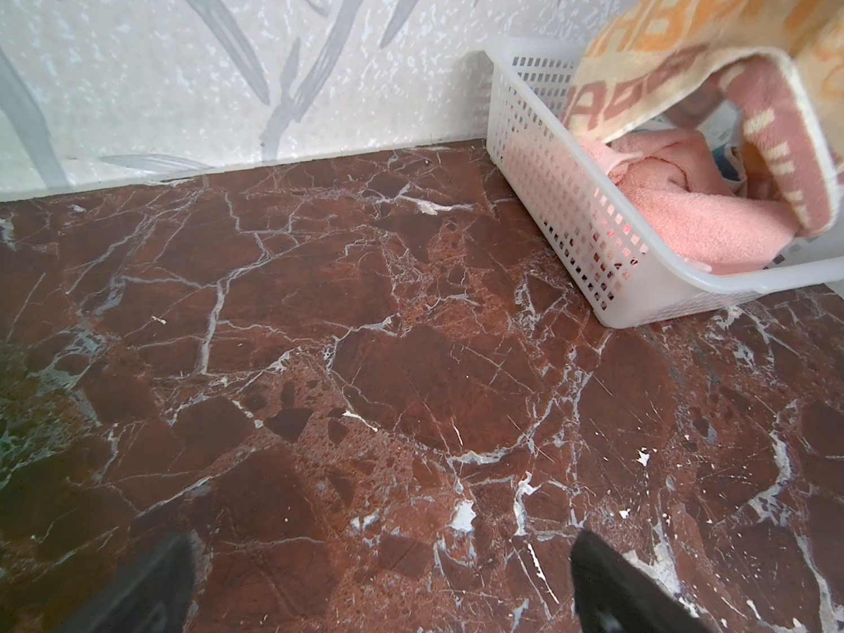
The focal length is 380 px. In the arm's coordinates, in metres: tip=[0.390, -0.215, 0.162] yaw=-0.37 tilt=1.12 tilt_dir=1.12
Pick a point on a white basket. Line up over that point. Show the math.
White basket: pixel (639, 284)
Going straight down, the gripper lands at: (335, 607)
Offset right in the picture ≈ 0.221 m
Offset up in the picture ≈ 0.196 m
Picture right, in the arm's axes = (cos(yaw), sin(yaw)) = (cos(-0.37), sin(-0.37)) = (0.932, -0.362)
Picture up, in the arm's axes = (-sin(yaw), cos(yaw)) = (0.362, 0.932)
Move = offset right × picture right + offset up × picture up = 0.221 × (0.932, -0.362) + 0.196 × (0.362, 0.932) = (0.277, 0.103) m
New position = tip + move = (0.390, -0.215) + (0.277, 0.103) = (0.667, -0.112) m
Distance to move = √(0.277² + 0.103²) = 0.296 m
Lined up before the move (within 0.02 m)? 0.296 ≥ 0.02, so no
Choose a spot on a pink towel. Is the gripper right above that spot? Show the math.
Pink towel: pixel (729, 232)
Going straight down, the gripper lands at: (335, 607)
Offset right in the picture ≈ 0.333 m
Offset up in the picture ≈ 0.261 m
Picture right, in the arm's axes = (cos(yaw), sin(yaw)) = (cos(-0.37), sin(-0.37)) = (0.932, -0.362)
Picture up, in the arm's axes = (-sin(yaw), cos(yaw)) = (0.362, 0.932)
Move = offset right × picture right + offset up × picture up = 0.333 × (0.932, -0.362) + 0.261 × (0.362, 0.932) = (0.405, 0.123) m
New position = tip + move = (0.390, -0.215) + (0.405, 0.123) = (0.795, -0.092) m
Distance to move = √(0.405² + 0.123²) = 0.423 m
Lined up (within 0.02 m)? 0.423 ≥ 0.02, so no
